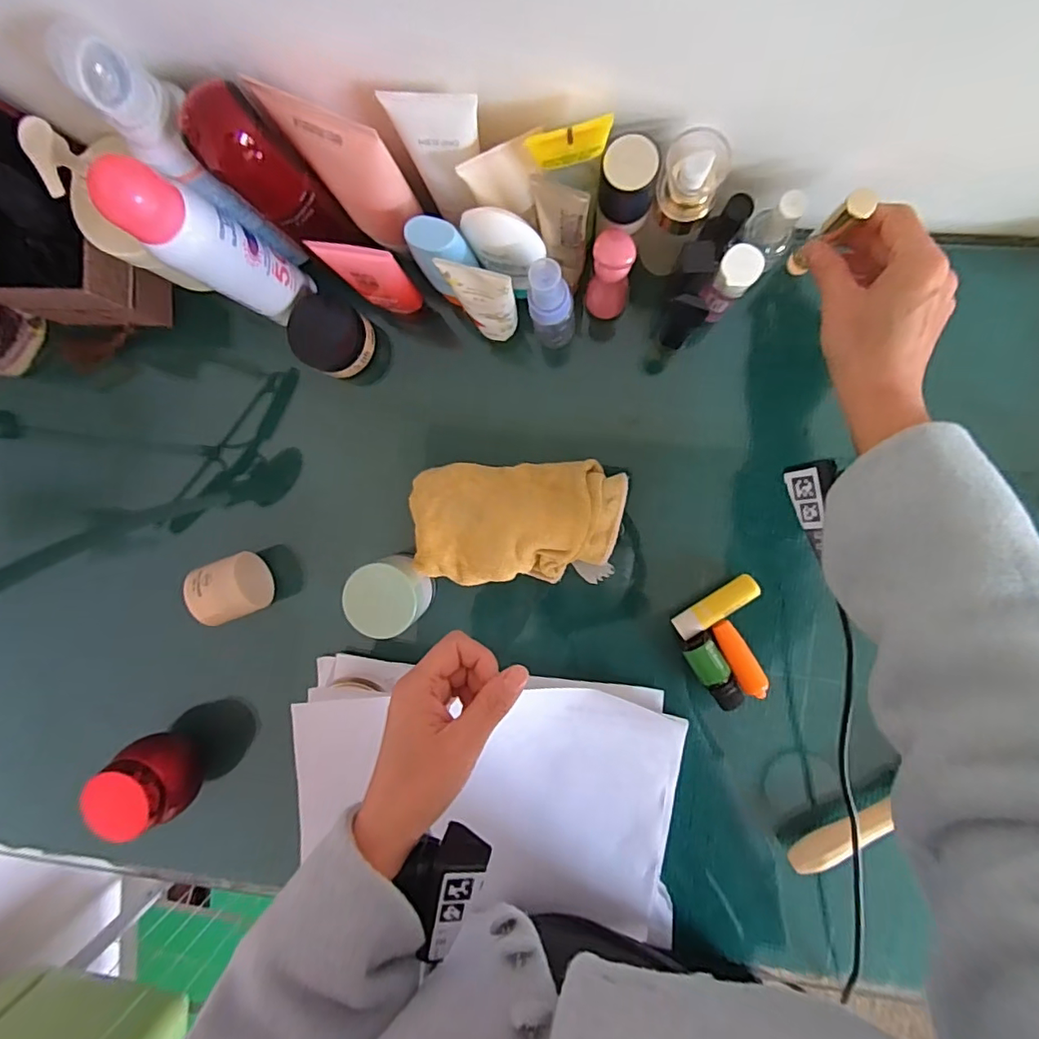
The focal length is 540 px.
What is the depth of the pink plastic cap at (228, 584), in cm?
44.5
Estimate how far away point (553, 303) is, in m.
0.356
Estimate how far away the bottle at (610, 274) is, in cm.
37.2
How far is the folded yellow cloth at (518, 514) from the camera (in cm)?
41.4
